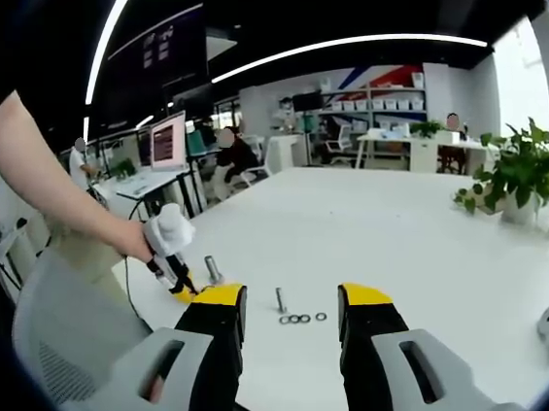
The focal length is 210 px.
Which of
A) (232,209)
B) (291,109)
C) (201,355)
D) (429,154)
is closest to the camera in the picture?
(201,355)

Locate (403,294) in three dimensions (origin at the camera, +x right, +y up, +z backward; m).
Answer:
(0.234, -0.169, -0.298)

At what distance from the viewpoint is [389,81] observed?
3.908 meters

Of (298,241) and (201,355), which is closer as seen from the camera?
(201,355)

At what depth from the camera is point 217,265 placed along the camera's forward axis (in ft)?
1.582

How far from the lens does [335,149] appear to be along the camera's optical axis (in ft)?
14.190

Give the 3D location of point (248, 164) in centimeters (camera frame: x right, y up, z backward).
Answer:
(-33.2, 51.1, -254.2)

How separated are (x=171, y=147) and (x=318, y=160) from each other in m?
4.184

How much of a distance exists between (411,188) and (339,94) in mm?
5122

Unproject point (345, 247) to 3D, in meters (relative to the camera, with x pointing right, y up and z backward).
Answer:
(0.172, -0.103, -0.474)

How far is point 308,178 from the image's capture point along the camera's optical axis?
1.058 metres

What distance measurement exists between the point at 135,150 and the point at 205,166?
255.8cm

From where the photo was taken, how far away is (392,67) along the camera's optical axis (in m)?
3.723

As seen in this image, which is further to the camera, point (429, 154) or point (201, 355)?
point (429, 154)

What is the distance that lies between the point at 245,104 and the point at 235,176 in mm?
4431

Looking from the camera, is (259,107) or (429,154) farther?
(259,107)

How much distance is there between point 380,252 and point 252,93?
21.207 feet

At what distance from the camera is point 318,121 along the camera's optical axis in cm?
493.3

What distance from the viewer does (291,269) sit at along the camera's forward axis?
0.435 metres

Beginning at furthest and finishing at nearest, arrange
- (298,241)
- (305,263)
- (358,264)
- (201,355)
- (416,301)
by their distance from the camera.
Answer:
(298,241), (305,263), (358,264), (416,301), (201,355)

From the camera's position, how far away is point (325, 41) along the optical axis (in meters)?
3.119

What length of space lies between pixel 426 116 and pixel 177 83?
17.107 ft

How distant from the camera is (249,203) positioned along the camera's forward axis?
84.0 cm
